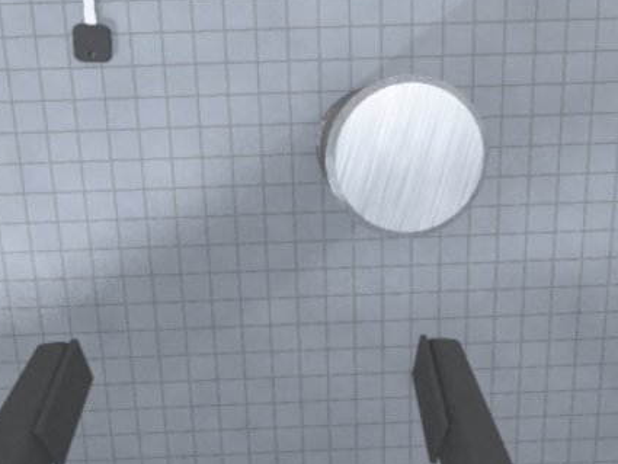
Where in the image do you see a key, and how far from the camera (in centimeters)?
(90, 31), 31.7 centimeters

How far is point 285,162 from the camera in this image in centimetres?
34.2

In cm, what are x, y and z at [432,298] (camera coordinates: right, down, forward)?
(8.5, 4.6, 36.5)

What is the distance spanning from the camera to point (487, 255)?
0.360m

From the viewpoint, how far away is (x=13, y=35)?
1.050 ft

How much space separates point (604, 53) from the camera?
1.094 ft

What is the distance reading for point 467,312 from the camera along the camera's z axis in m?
0.368

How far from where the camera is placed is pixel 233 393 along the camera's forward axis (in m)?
0.376

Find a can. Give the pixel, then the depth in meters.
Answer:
[403, 154], 0.234 meters

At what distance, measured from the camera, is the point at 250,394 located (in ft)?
1.236

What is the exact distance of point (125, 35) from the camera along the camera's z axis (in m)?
0.322

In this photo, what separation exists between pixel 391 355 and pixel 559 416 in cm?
13.2

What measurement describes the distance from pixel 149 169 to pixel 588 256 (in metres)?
0.300

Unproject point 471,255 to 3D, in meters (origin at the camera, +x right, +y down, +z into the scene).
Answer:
(0.110, 0.016, 0.360)
